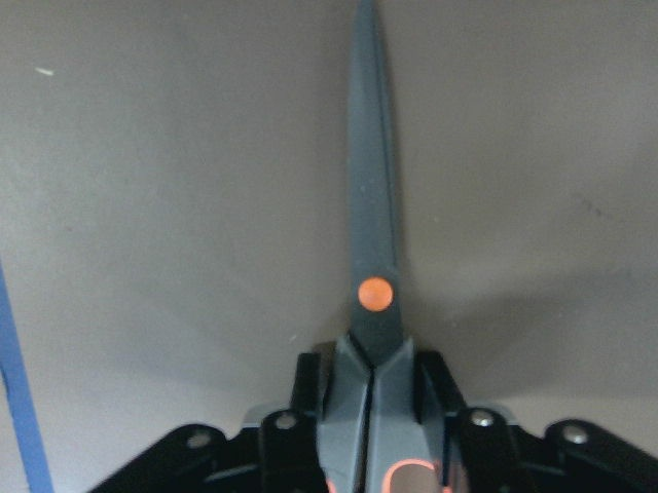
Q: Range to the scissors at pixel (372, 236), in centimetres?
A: 14.4
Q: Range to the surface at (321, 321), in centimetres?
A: 15.6
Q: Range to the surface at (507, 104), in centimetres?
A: 13.6
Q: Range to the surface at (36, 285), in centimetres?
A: 16.3
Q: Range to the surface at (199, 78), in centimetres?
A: 14.3
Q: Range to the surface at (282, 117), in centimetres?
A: 14.3
